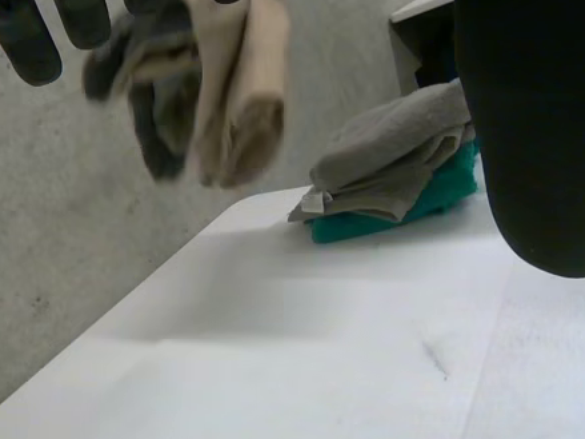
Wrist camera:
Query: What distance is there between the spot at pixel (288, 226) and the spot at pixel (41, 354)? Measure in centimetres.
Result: 38.2
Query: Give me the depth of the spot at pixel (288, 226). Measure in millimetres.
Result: 782
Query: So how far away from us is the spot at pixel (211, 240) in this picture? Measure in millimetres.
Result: 856
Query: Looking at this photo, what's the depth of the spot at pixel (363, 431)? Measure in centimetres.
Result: 37.6
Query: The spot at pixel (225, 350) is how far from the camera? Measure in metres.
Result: 0.533
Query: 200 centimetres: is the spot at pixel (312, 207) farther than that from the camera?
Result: no
